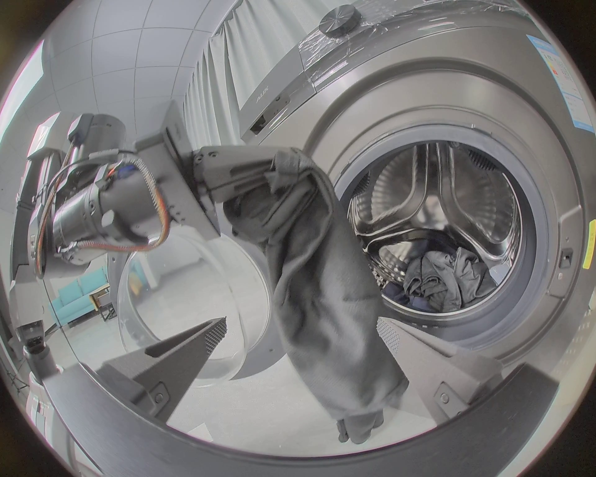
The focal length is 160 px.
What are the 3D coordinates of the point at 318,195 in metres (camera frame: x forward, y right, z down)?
(0.109, 0.013, -0.029)

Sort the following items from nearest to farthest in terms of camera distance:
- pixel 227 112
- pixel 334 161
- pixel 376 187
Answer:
1. pixel 334 161
2. pixel 376 187
3. pixel 227 112

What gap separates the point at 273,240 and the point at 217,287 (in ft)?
0.688

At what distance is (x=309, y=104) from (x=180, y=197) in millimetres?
225

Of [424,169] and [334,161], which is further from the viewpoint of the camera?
[424,169]

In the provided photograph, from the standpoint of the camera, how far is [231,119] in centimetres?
106.7

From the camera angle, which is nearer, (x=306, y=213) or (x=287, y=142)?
(x=306, y=213)

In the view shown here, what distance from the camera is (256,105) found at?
260mm

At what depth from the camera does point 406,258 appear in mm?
452

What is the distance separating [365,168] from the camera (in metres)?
0.187

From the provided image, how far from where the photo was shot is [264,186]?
0.118 m

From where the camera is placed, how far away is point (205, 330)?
7.6cm

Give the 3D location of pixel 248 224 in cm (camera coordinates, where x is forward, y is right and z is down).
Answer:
(10.9, -3.5, -1.0)

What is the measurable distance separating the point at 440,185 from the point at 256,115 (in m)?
0.455

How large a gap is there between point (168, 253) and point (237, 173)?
0.230m

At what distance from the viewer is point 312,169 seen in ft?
0.283

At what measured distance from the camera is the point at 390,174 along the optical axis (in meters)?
0.412

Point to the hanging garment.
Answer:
(330, 292)
